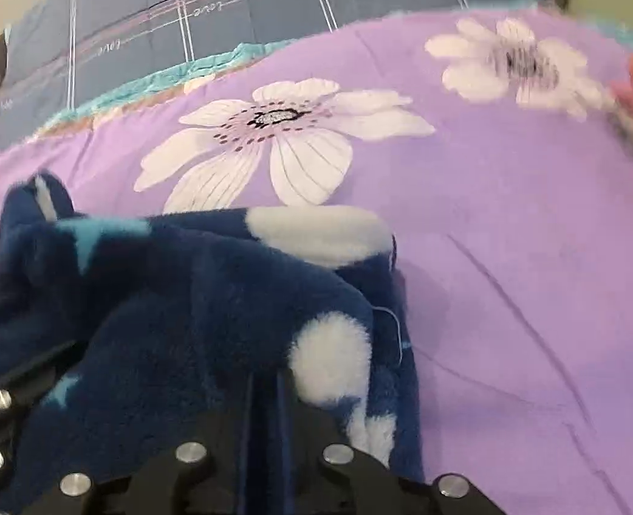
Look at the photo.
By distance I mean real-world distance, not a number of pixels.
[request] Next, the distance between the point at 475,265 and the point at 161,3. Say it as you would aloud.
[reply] eighty-nine centimetres
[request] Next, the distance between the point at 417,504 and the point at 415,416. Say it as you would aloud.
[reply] five centimetres
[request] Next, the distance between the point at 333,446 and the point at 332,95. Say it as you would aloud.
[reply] thirty-four centimetres
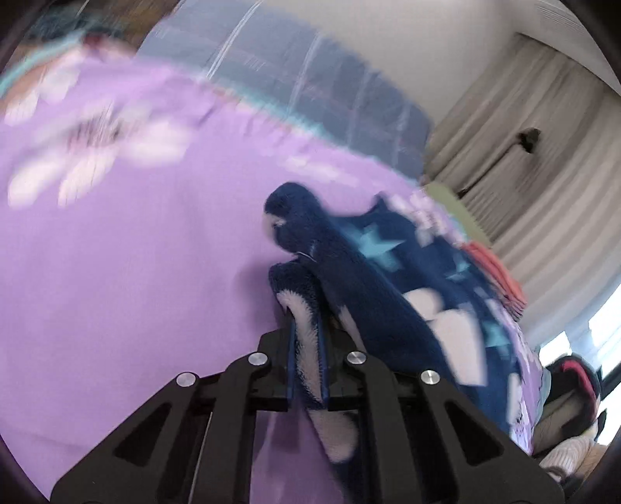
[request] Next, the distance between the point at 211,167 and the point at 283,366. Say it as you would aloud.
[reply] twenty centimetres
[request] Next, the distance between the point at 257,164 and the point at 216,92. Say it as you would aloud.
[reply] forty centimetres
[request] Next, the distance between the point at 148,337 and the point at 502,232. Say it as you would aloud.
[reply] one hundred fifty-three centimetres
